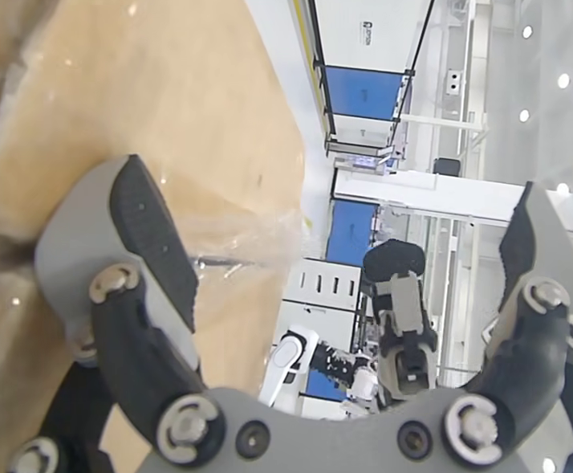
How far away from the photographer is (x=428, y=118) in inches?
223.76

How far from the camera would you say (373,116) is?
175.04 inches

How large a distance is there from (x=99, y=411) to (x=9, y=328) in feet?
0.083

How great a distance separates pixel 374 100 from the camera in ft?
13.351

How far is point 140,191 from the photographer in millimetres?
104

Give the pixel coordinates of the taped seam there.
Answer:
[249, 265]

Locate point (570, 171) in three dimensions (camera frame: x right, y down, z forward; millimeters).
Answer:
(3755, -814, 4584)

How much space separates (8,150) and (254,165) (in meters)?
0.154

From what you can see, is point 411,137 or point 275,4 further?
point 411,137

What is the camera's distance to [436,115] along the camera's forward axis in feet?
18.875

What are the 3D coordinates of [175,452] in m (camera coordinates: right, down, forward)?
(-0.017, 0.033, 0.066)

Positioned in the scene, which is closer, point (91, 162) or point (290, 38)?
point (91, 162)

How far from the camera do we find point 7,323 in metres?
0.087

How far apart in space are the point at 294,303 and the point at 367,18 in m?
2.433

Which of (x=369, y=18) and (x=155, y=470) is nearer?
(x=155, y=470)

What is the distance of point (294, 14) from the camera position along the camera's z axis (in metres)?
2.837

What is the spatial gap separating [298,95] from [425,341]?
11.352 ft

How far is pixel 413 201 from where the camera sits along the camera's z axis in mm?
5363
